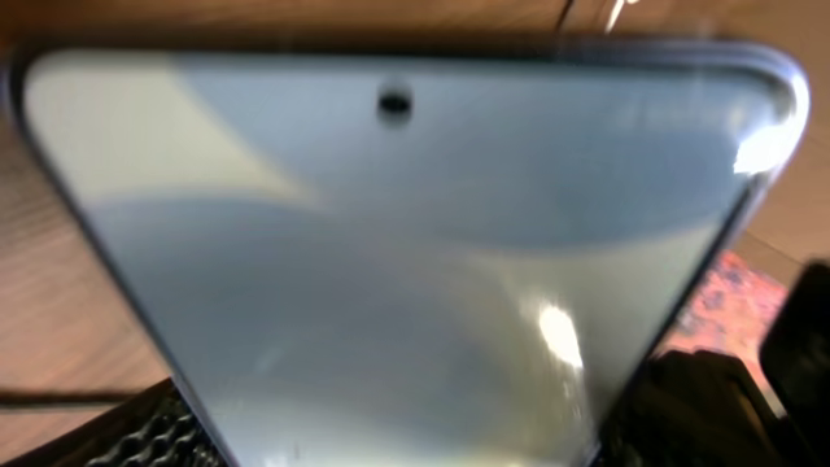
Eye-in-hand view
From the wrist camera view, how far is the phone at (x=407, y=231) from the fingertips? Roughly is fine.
2 inches
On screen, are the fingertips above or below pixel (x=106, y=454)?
above
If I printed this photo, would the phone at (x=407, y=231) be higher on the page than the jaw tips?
yes
